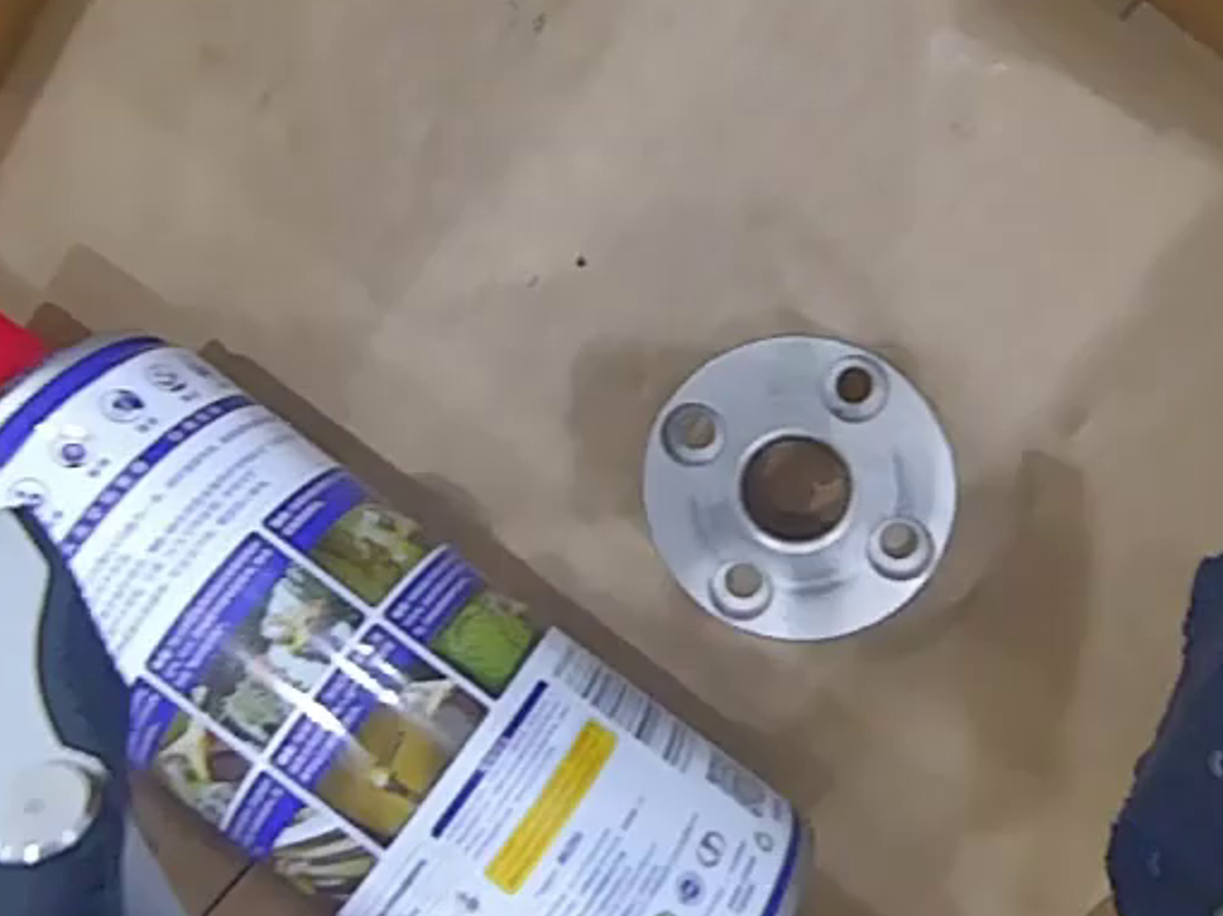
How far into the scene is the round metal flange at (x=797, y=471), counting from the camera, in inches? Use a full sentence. Relative to the camera, the round metal flange at (x=797, y=471) sits at a depth of 8.2in.
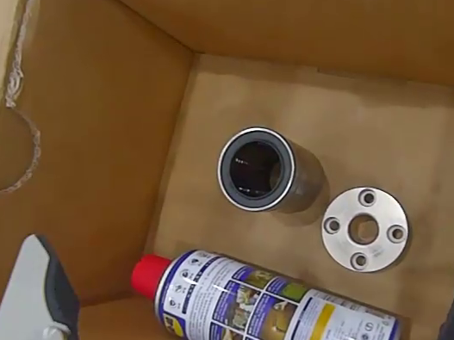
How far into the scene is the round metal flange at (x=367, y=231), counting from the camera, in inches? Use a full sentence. Relative to the camera, the round metal flange at (x=367, y=231) sits at a depth of 11.1in.
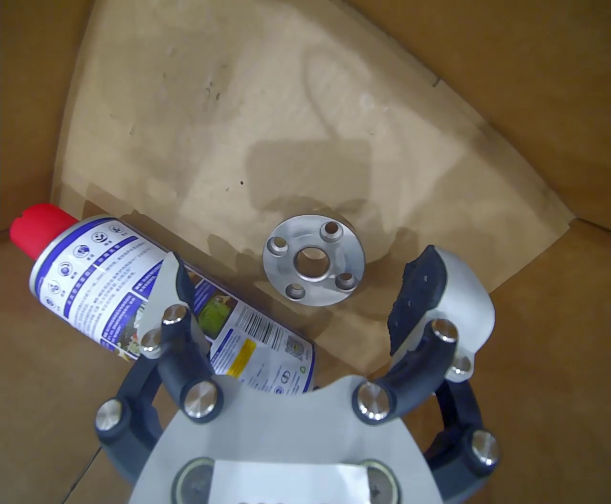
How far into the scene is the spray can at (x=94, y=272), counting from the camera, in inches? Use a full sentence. Relative to the camera, the spray can at (x=94, y=272) sits at a depth of 4.2in.
